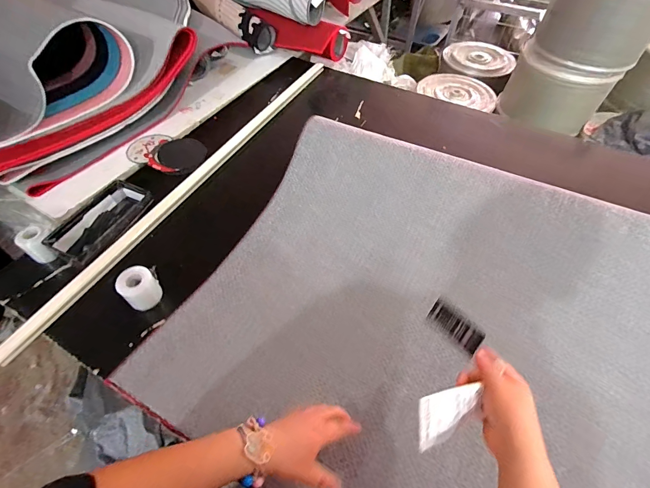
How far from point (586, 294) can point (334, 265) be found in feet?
1.515

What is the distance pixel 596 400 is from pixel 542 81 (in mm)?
1471

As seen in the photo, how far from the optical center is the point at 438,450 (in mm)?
516

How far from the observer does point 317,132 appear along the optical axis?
2.648 ft

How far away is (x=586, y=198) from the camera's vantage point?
25.48 inches

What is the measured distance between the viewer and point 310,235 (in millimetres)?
750

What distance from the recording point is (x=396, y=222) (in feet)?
2.383

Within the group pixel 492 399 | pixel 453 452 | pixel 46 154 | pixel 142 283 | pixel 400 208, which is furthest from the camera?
pixel 46 154

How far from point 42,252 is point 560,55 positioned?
6.264ft

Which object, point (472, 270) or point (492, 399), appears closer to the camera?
point (492, 399)

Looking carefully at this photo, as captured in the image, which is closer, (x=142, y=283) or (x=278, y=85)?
(x=142, y=283)

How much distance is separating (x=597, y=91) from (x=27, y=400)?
255.2 cm

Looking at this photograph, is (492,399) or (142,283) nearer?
(492,399)

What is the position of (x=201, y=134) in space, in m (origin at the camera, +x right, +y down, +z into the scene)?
(-0.378, -0.333, 1.037)

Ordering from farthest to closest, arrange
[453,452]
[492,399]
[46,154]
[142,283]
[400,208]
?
[46,154], [400,208], [142,283], [453,452], [492,399]

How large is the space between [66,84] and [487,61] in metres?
2.025

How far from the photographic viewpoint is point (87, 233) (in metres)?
0.772

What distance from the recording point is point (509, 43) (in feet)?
6.980

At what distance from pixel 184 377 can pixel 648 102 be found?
2149 mm

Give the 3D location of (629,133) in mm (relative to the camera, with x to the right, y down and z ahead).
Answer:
(1283, -464, 1431)

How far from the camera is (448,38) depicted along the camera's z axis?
7.490 ft

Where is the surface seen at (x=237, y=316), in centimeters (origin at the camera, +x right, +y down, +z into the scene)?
(-16.5, 13.8, 64.3)

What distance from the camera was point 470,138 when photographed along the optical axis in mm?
1589
